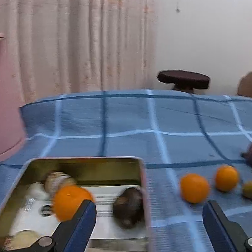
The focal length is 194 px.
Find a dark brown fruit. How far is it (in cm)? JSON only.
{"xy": [129, 210], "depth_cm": 18.2}
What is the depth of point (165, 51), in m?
2.376
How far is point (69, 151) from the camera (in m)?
0.322
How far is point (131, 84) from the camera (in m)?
2.100
